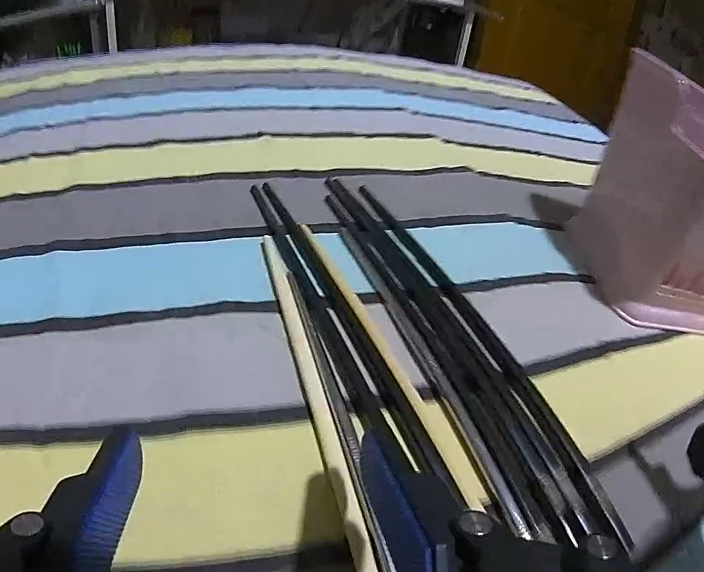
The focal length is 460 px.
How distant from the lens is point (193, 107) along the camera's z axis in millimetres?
322

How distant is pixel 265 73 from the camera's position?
406 millimetres

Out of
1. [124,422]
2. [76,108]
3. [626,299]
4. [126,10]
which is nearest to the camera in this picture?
[124,422]

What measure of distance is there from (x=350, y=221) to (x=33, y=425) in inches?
7.16

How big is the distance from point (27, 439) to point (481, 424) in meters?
0.17

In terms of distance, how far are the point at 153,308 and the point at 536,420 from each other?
168mm

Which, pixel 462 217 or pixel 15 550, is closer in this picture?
pixel 15 550

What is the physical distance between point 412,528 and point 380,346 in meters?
0.11

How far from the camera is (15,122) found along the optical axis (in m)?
0.28

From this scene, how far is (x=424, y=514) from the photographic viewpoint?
0.08 meters

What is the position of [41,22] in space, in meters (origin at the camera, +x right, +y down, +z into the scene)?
(-0.720, -0.688, 0.798)

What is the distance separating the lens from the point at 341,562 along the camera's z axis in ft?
0.40

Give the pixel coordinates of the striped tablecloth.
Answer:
(35, 286)

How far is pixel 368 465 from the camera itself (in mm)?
110

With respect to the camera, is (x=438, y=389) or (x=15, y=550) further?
(x=438, y=389)

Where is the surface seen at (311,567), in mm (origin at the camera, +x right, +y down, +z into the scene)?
(-9, 85, 119)

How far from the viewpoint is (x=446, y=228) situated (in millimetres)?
260

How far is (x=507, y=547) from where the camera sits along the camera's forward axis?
7.2 cm
